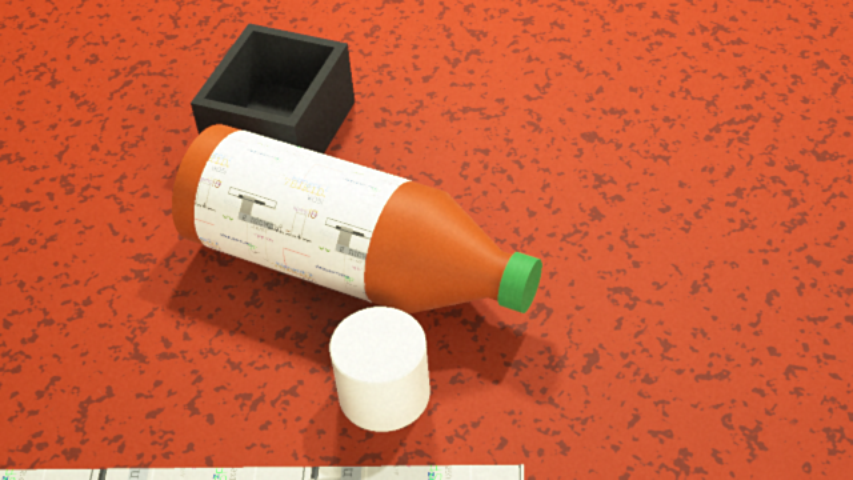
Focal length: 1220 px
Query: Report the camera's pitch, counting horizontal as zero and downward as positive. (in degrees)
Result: about 48 degrees
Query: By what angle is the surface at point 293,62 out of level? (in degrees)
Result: about 90 degrees
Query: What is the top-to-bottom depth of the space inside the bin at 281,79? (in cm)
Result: about 4 centimeters
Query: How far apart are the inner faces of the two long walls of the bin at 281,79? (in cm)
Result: about 6 centimeters
